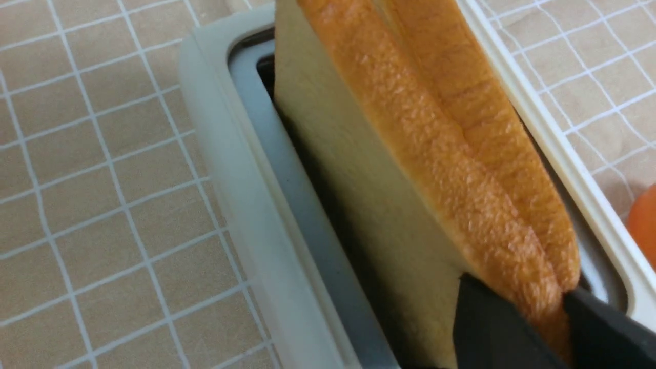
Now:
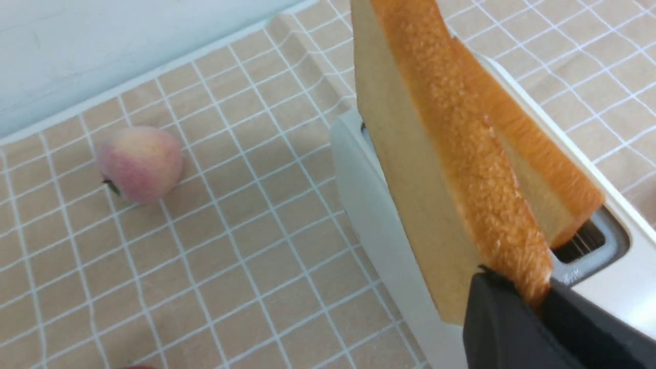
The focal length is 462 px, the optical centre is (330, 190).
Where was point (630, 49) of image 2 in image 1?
[592, 15]
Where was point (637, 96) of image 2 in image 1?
[593, 73]
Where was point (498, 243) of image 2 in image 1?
moved
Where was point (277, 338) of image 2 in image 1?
[90, 356]
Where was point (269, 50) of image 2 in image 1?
out of view
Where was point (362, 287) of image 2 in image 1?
[228, 289]
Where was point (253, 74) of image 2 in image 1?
out of view
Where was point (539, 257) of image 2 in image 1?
moved
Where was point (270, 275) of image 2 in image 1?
[92, 261]
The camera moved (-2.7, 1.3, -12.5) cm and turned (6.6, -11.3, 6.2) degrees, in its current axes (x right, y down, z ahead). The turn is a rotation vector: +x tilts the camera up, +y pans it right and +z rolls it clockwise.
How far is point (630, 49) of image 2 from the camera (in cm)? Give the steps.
Same point in image 1: (592, 15)
Lens distortion: small
Corrected for the turn = (592, 15) rotated by (-6.6, 11.3, -6.2) degrees = (693, 19)
Shift in x = 693 - 630 = 63 px
Pixels from centre = 693 - 330 = 363 px
Depth = (focal length * move right - pixels from centre * move ahead) / shift = (462 * (-2.7) - 363 * (-12.5)) / 63 = (-1247.4 - (-4537.5)) / 63 = 3290.1 / 63 = 52.2 cm
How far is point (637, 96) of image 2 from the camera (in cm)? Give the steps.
Same point in image 1: (593, 73)
Lens distortion: small
Corrected for the turn = (593, 73) rotated by (-6.6, 11.3, -6.2) degrees = (707, 80)
Shift in x = 707 - 637 = 70 px
Pixels from centre = 707 - 330 = 377 px
Depth = (focal length * move right - pixels from centre * move ahead) / shift = (462 * (-2.7) - 377 * (-12.5)) / 70 = (-1247.4 - (-4712.5)) / 70 = 3465.1 / 70 = 49.5 cm
